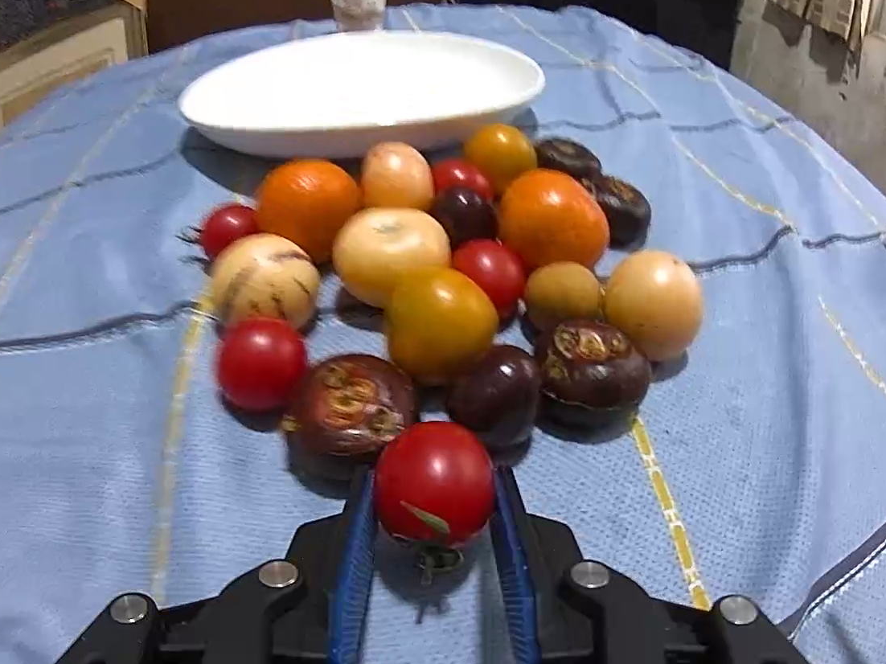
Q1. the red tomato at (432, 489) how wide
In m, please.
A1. ~0.026m

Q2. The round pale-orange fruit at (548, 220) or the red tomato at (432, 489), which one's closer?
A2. The red tomato

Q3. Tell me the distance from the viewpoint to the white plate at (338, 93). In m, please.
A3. ~0.342m

